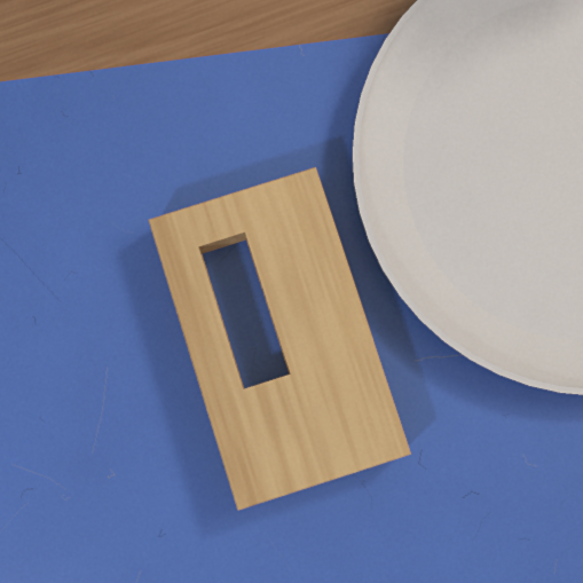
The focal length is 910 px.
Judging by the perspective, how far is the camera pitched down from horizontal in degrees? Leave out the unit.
84
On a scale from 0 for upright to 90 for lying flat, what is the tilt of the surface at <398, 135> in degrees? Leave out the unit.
69
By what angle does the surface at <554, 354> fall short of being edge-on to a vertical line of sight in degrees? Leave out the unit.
67
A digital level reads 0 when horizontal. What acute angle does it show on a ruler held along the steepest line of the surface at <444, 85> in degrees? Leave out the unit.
0
